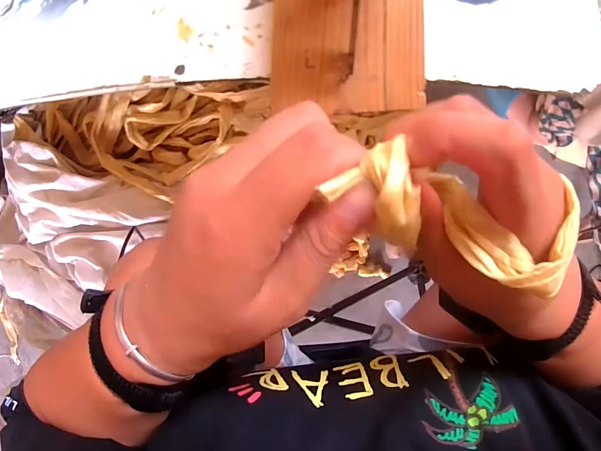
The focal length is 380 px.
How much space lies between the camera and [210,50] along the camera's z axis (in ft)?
0.73

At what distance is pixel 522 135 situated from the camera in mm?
98

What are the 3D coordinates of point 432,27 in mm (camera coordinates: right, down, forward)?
(85, -133, 218)

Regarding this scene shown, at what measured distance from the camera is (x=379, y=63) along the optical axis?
192 millimetres

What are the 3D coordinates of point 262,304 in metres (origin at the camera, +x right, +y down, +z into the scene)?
(-0.015, 0.030, 0.144)

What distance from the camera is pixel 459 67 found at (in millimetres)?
223

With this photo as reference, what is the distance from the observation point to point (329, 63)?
192 mm

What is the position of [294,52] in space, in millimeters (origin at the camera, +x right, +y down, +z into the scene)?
(-5, -93, 191)

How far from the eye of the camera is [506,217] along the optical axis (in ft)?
0.39

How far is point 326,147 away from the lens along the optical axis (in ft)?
0.40

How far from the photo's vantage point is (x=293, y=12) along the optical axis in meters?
0.18

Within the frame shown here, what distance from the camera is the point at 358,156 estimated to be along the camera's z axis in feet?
0.42
